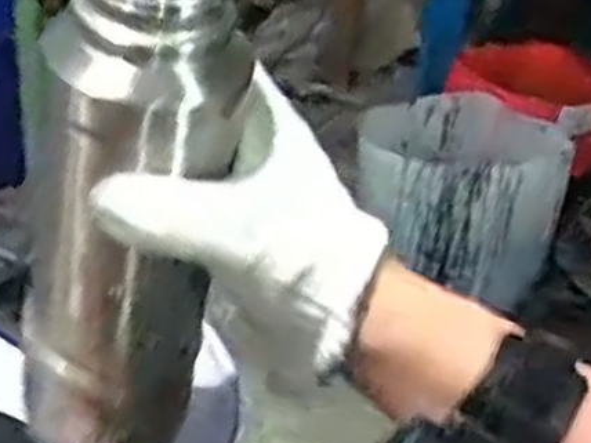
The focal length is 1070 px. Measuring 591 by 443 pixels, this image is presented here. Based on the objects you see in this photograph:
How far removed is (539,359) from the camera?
1.443ft

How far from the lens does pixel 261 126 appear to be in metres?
0.427

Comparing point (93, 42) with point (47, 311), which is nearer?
point (93, 42)

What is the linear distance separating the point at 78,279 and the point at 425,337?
0.466 ft

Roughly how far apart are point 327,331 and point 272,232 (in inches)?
1.76

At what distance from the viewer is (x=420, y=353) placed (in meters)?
0.427

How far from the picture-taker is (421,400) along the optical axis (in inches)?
17.55

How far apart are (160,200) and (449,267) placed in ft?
5.286

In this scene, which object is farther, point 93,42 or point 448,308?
point 448,308

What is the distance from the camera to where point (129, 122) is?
0.385 metres

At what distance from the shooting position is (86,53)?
1.251 ft

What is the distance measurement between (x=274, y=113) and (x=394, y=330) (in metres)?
0.097

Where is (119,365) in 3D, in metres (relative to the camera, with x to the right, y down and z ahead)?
(-0.077, 0.063, 0.463)

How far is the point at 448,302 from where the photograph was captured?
0.437m

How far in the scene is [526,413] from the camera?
427 millimetres

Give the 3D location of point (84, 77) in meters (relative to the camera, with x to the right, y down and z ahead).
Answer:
(-0.076, -0.052, 0.382)

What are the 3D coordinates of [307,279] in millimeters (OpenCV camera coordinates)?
(4, 22, 417)

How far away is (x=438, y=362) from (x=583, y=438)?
0.059 meters

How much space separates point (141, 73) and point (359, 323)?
12.8cm

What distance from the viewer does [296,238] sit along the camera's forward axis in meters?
0.422
